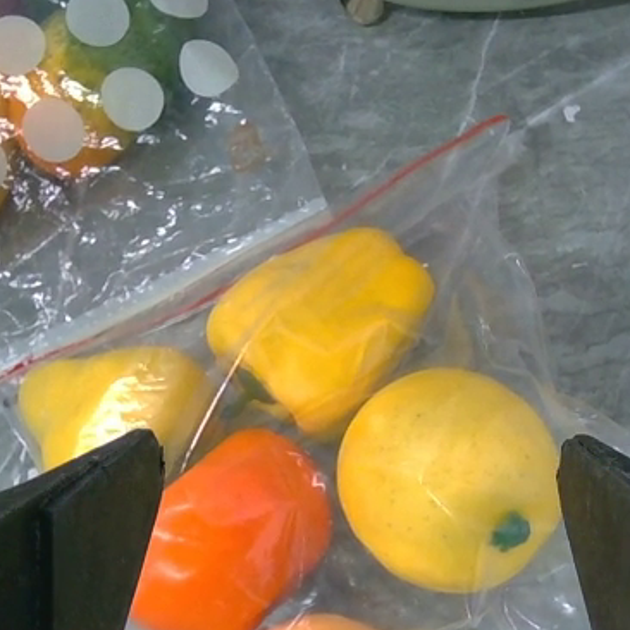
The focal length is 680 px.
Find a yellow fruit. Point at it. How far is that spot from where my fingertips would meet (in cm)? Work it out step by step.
Where the fingertips would meet: at (370, 441), depth ~ 14.9 cm
Yellow fruit: at (450, 460), depth ~ 21.6 cm
Forward = object depth - fingertip depth = 21.6 - 14.9 = 6.7 cm
Right of the fingertips ~ 2.4 cm
Down from the fingertips ~ 1.4 cm
Total distance = sqrt(forward**2 + right**2 + down**2) = sqrt(6.7**2 + 2.4**2 + 1.4**2) = 7.3 cm
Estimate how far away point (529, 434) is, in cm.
22.6
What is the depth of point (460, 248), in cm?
32.1
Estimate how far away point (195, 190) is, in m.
0.34
